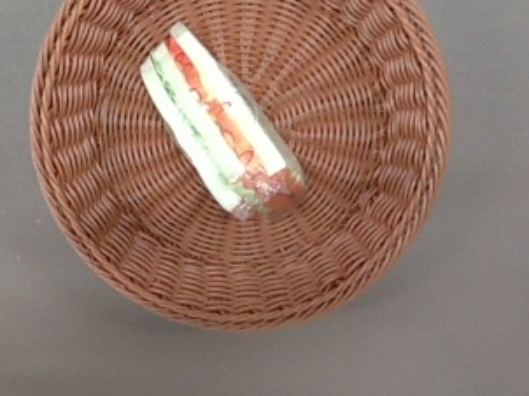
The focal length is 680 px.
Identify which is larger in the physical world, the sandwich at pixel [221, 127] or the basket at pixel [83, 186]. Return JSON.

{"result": "basket"}

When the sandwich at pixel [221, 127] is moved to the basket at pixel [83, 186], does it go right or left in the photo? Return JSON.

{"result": "left"}

